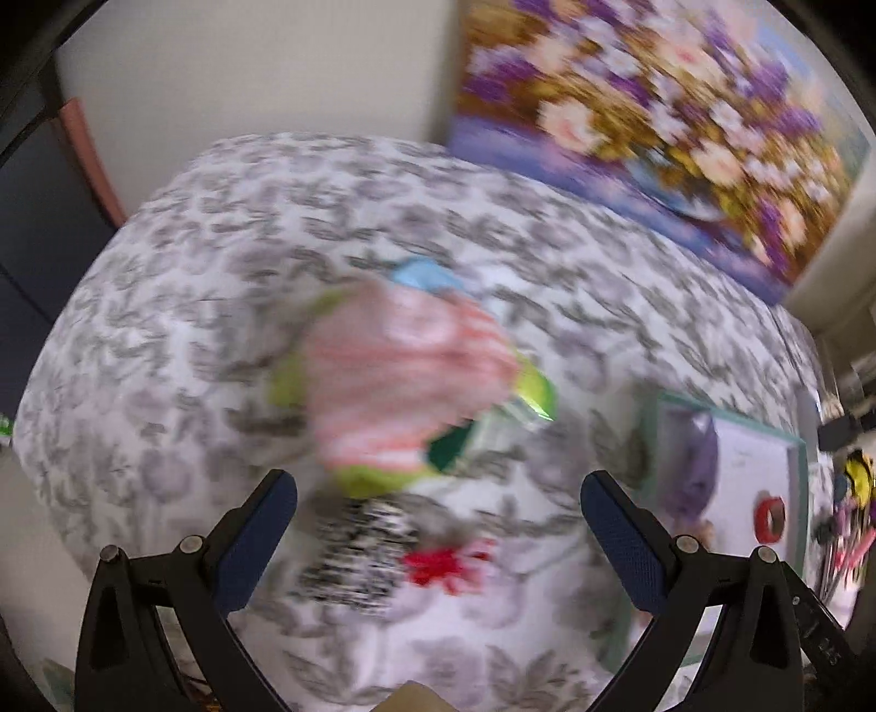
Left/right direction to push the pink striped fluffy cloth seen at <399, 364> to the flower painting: right.
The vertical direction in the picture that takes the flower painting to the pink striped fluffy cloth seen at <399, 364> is down.
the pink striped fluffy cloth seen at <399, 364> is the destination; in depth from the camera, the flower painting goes closer
